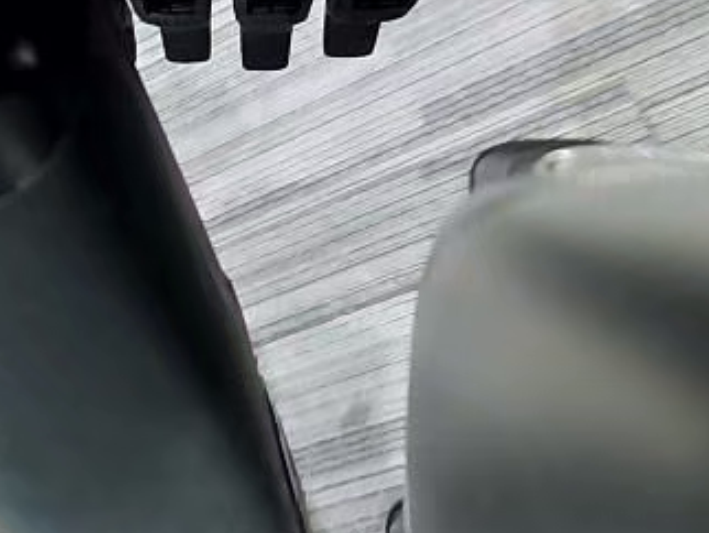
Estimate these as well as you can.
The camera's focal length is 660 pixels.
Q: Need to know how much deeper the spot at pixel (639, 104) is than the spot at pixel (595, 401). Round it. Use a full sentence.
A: The spot at pixel (639, 104) is more remote from the camera than the spot at pixel (595, 401) by 20 inches.
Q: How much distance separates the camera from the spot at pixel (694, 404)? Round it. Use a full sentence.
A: Measured from the camera, the spot at pixel (694, 404) is 3 inches away.
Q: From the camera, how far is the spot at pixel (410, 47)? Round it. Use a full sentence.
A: From the lens, the spot at pixel (410, 47) is about 24 inches away.
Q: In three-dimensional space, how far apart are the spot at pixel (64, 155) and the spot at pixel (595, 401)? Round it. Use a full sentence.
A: distance from the spot at pixel (64, 155) to the spot at pixel (595, 401) is roughly 2 inches
